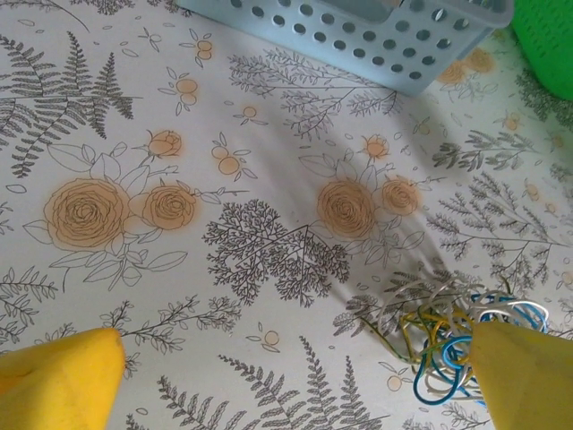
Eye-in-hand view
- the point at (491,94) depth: 29.7 centimeters.
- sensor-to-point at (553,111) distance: 31.1 centimeters.
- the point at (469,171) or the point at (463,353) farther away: The point at (469,171).
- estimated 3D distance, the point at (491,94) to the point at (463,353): 22.6 centimeters.
